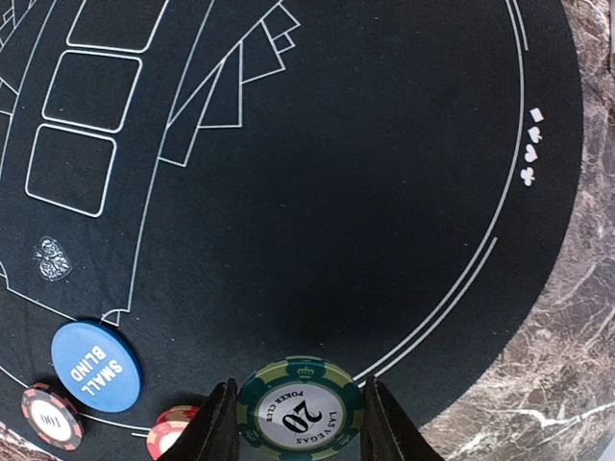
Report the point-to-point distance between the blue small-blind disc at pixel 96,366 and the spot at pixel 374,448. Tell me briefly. Close to 12.2 centimeters.
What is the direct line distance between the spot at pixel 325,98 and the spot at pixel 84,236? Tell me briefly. Straight line: 11.5 centimeters.
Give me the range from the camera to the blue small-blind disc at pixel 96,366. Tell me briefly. Approximately 12.2 centimeters.
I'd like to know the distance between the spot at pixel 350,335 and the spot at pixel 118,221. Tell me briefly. approx 10.7 centimeters
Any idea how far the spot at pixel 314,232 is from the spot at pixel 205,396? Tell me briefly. Roughly 8.8 centimeters in a straight line.
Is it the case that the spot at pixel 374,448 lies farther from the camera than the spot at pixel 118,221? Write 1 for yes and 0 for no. 0
